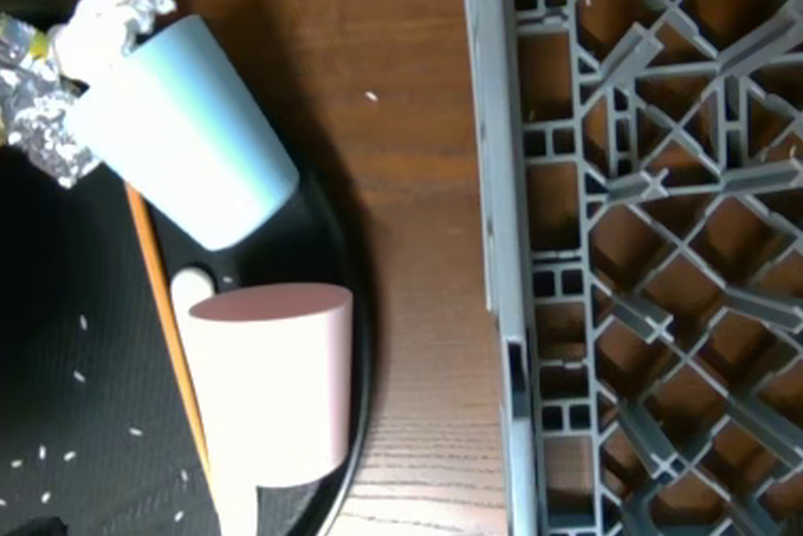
Does the cup near 166,120 measure less than 5 centimeters from side to side? Yes or no?
Answer:
no
How far back from the lens is the cup near 166,120? Use cm.
Answer:
28.5
